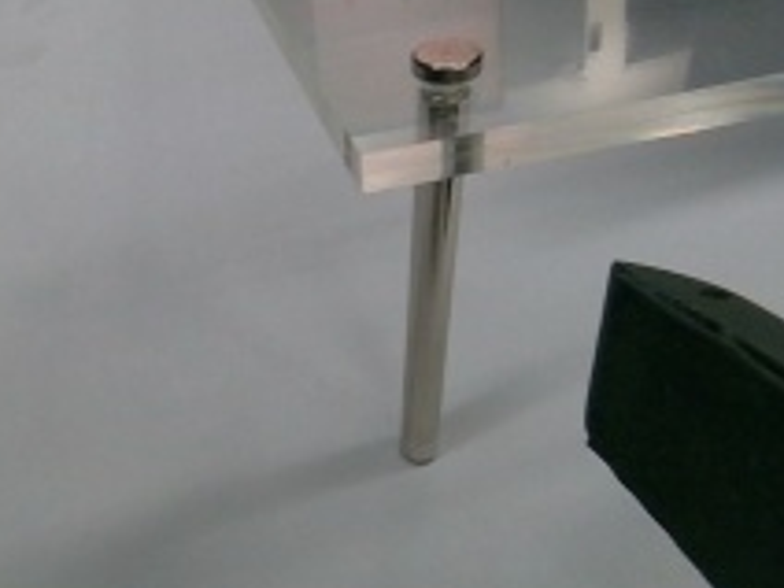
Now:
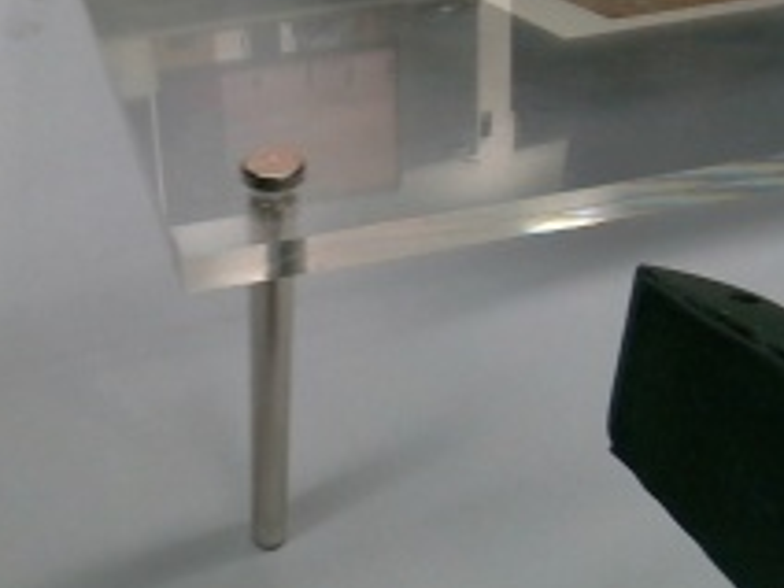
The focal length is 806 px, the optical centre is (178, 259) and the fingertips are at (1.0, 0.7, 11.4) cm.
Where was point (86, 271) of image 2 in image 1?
[215, 187]
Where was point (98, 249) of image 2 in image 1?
[225, 165]
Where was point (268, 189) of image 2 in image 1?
[443, 81]
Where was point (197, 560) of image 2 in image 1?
[343, 474]
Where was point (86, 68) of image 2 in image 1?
out of view
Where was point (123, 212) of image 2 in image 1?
[249, 126]
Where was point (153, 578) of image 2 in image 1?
[300, 491]
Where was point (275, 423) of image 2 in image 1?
[433, 333]
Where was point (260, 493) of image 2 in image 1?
[412, 406]
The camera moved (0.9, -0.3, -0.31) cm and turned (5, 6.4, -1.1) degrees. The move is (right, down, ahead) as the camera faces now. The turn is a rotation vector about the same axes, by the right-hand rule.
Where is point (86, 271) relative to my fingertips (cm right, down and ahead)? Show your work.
Match in image 1: (215, 187)
Lens distortion: small
Corrected for the turn = (215, 187) rotated by (-5, -6.4, 1.1) degrees = (126, 257)
Shift in x = 126 - 86 = 40 px
Pixels from centre = 126 - 178 = -52 px
Depth = (focal length * move right - pixels from centre * move ahead) / shift = (806 * 0.9 - (-52) * (-0.31)) / 40 = (725.4 - 16.12) / 40 = 709.28 / 40 = 17.7 cm
Right of the camera = (x - centre x) * depth / focal length = (86 - 178) * 17.7 / 806 = -2.0 cm
Down from the camera = (y - centre y) * depth / focal length = (271 - 259) * 17.7 / 806 = 0.3 cm
Offset = (right, down, depth) - fingertips = (-2.0, 0.3, 17.7) - (1.0, 0.7, 11.4) = (-3.0, -0.4, 6.3) cm
Between the fingers? no
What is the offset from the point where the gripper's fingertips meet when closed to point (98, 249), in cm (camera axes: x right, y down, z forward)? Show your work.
Match in image 1: (225, 165)
Lens distortion: small
Corrected for the turn = (225, 165) rotated by (-5, -6.4, 1.1) degrees = (136, 236)
Shift in x = 136 - 98 = 38 px
Pixels from centre = 136 - 178 = -42 px
Depth = (focal length * move right - pixels from centre * move ahead) / shift = (806 * 0.9 - (-42) * (-0.31)) / 38 = (725.4 - 13.02) / 38 = 712.38 / 38 = 18.7 cm
Right of the camera = (x - centre x) * depth / focal length = (98 - 178) * 18.7 / 806 = -1.9 cm
Down from the camera = (y - centre y) * depth / focal length = (249 - 259) * 18.7 / 806 = -0.2 cm
Offset = (right, down, depth) - fingertips = (-1.9, -0.2, 18.7) - (1.0, 0.7, 11.4) = (-2.9, -0.9, 7.3) cm
Between the fingers? no
